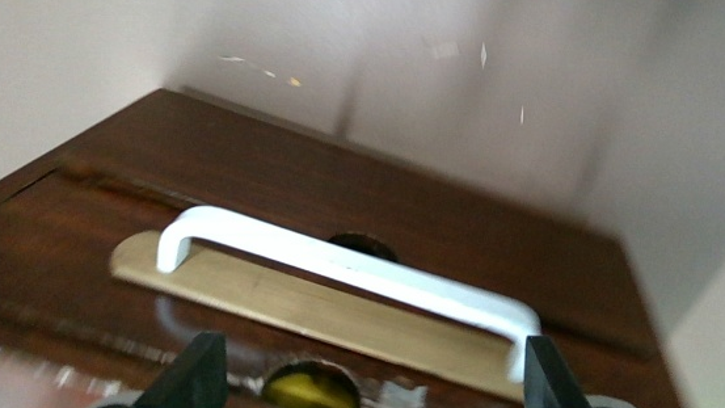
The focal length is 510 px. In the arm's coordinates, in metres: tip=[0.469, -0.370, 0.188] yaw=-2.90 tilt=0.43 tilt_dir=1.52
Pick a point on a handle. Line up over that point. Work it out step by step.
Handle: pixel (353, 268)
Where the gripper would land: (395, 266)
Offset right in the image ≈ -0.016 m
Offset up in the image ≈ 0.000 m
Image right, in the arm's axes = (cos(yaw), sin(yaw)) = (cos(-2.90), sin(-2.90)) = (-0.971, -0.239)
Image up, in the arm's axes = (-sin(yaw), cos(yaw)) = (0.239, -0.971)
Move = offset right × image right + offset up × image up = -0.016 × (-0.971, -0.239) + 0.000 × (0.239, -0.971) = (0.016, 0.004) m
New position = tip + move = (0.469, -0.370) + (0.016, 0.004) = (0.485, -0.366) m
Length of the move = √(0.016² + 0.004²) = 0.016 m
Already lined up (within 0.02 m)? 0.016 < 0.02, so yes
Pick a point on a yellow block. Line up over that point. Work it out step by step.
Yellow block: pixel (304, 392)
Where the gripper would land: (395, 266)
Offset right in the image ≈ -0.028 m
Offset up in the image ≈ -0.030 m
Image right, in the arm's axes = (cos(yaw), sin(yaw)) = (cos(-2.90), sin(-2.90)) = (-0.971, -0.239)
Image up, in the arm's axes = (-sin(yaw), cos(yaw)) = (0.239, -0.971)
Move = offset right × image right + offset up × image up = -0.028 × (-0.971, -0.239) + (-0.030) × (0.239, -0.971) = (0.020, 0.036) m
New position = tip + move = (0.469, -0.370) + (0.020, 0.036) = (0.489, -0.334) m
Length of the move = √(0.020² + 0.036²) = 0.041 m
Already lined up (within 0.02 m)? 0.041 ≥ 0.02, so no
